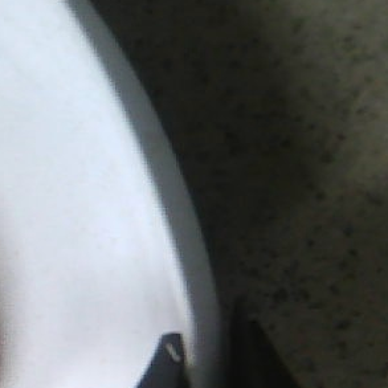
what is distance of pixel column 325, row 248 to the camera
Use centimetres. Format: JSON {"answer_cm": 14.3}
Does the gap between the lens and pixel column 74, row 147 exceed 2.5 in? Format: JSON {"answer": true}
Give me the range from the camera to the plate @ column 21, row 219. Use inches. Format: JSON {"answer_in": 6.1}
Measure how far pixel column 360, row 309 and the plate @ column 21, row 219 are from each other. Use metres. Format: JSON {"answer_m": 0.080}
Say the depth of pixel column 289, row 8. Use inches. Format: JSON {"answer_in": 5.7}
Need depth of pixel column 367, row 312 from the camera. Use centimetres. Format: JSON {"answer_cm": 13.9}
